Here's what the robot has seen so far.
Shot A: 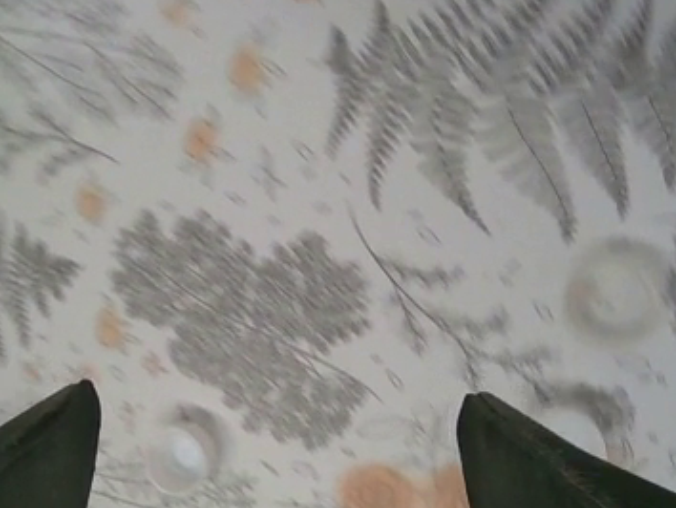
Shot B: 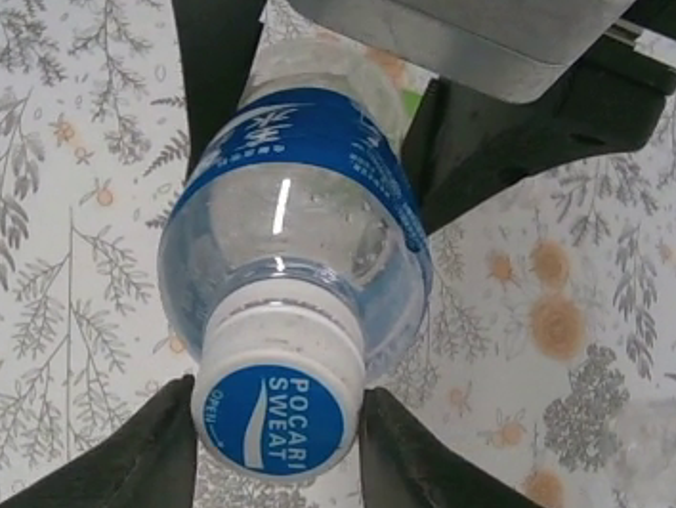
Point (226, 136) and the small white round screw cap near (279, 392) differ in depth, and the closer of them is the small white round screw cap near (279, 392).
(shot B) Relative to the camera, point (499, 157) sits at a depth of 18.9 cm.
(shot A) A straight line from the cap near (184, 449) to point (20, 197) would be 14.2 cm long.
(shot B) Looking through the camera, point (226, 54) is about 17.6 cm away.
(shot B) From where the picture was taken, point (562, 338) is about 49.0 cm away.
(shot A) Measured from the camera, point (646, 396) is 27.3 cm away.
